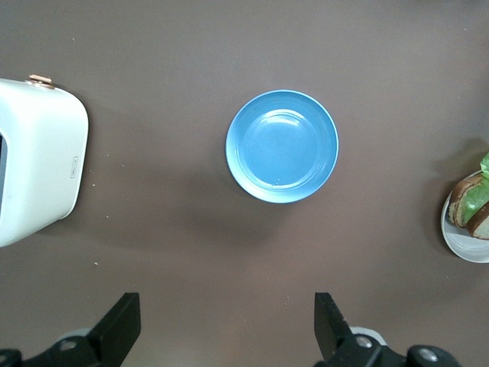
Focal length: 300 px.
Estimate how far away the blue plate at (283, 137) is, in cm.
52.8
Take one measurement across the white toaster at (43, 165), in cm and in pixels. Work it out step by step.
Actual size ≈ 23.2 cm
Edges: (43, 78), (43, 226)
Size in the image = 226 - 78 = 148 px
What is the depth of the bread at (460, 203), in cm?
55.2
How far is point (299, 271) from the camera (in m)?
0.602
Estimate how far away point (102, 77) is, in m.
0.503
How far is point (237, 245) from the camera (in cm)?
58.3
